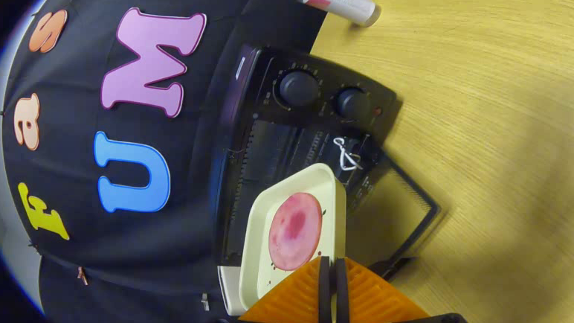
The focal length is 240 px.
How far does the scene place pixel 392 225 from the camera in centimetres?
27.5

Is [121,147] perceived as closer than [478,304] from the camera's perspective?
No

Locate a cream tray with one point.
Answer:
(262, 235)

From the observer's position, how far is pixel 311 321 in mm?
76

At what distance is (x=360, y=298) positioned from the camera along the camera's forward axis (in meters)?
0.091

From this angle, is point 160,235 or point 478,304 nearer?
point 478,304

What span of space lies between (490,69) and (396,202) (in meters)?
0.214

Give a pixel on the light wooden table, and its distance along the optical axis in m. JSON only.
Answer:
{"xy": [517, 109], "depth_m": 0.140}

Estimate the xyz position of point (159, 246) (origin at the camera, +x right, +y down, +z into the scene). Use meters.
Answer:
(-0.563, 0.404, 0.882)

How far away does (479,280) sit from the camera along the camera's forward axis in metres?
0.153

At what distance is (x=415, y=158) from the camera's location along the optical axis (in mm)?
259

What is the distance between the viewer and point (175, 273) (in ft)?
3.142

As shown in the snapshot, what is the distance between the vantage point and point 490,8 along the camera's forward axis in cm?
14.5

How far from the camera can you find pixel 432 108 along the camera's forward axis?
0.240 m

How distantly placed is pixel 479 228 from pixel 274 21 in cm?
78.5

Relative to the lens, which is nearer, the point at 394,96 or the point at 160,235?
the point at 394,96

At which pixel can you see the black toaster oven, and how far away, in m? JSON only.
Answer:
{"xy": [265, 146], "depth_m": 0.253}

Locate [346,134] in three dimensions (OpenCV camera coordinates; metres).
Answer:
(0.066, -0.035, 0.266)

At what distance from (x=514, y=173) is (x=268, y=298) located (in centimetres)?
22.2

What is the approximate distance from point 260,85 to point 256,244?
0.581 feet
